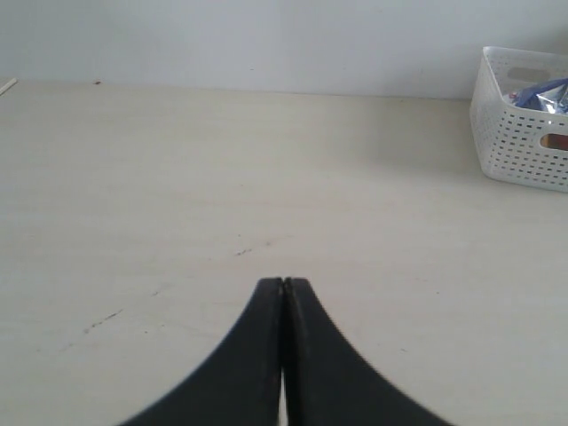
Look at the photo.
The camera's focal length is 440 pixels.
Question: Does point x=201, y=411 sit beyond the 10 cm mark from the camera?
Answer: No

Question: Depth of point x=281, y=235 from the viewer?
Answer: 39.3 cm

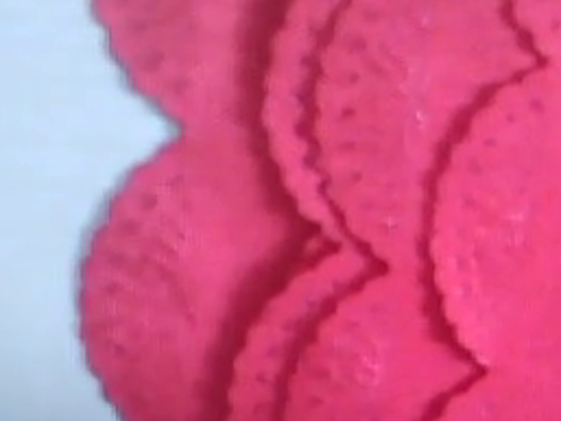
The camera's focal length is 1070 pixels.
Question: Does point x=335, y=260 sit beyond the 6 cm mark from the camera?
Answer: Yes

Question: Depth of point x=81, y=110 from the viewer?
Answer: 10.9 cm

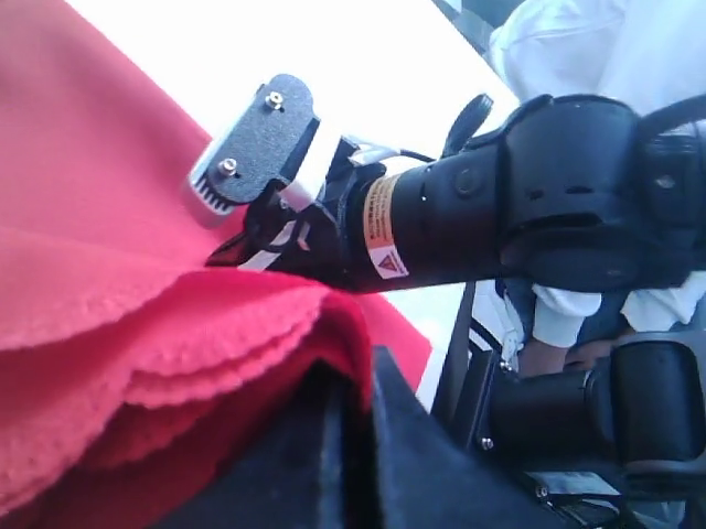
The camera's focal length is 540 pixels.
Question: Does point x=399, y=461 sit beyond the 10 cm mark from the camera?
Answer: No

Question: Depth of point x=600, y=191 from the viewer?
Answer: 18.5 cm

